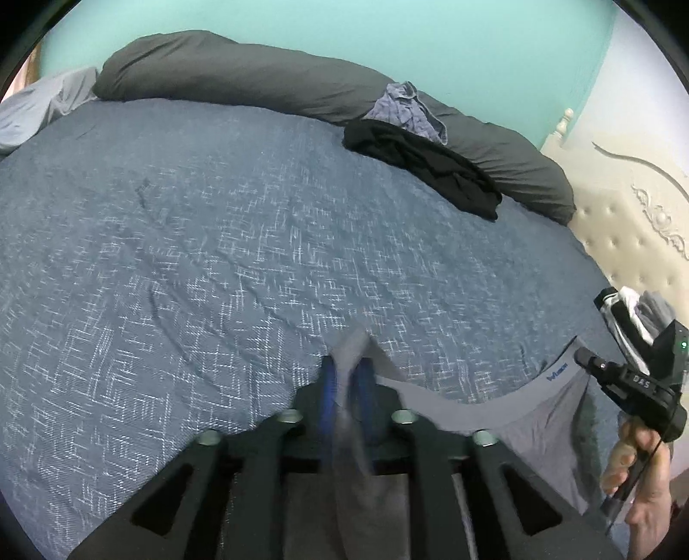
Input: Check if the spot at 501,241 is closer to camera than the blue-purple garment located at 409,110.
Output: Yes.
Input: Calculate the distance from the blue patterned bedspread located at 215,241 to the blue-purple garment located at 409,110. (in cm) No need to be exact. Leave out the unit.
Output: 63
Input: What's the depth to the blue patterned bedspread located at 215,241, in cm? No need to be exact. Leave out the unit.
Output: 21
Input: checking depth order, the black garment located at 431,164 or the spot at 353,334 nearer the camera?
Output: spot at 353,334
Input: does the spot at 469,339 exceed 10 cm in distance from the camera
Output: Yes.
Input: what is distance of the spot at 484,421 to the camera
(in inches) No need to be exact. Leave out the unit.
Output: 7
